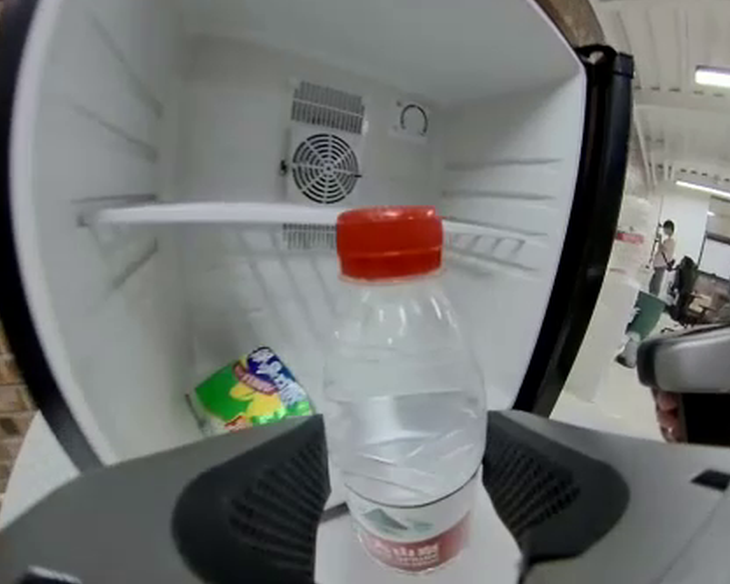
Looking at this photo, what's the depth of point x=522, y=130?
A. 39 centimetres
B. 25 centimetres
B. 25 centimetres
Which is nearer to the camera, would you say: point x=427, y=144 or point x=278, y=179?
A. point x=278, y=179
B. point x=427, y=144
A. point x=278, y=179
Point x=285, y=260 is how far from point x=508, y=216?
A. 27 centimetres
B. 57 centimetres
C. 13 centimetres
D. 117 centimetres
A. 27 centimetres
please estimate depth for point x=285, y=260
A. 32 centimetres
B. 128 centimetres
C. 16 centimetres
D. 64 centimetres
A. 32 centimetres
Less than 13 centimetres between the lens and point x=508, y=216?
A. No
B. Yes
A. No
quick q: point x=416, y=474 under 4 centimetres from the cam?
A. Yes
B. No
B. No
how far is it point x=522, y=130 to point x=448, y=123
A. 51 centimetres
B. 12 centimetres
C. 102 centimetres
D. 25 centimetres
B. 12 centimetres
